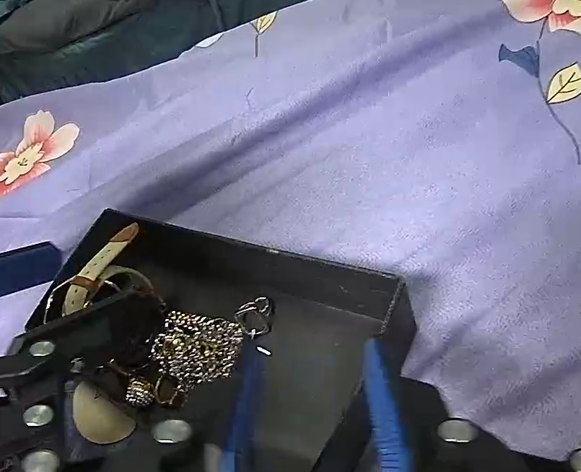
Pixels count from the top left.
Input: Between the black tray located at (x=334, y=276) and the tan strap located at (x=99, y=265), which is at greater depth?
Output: tan strap
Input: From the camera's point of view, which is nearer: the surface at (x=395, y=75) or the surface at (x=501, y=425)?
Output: surface at (x=501, y=425)
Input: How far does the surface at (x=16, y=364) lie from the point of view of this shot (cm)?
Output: 10.2
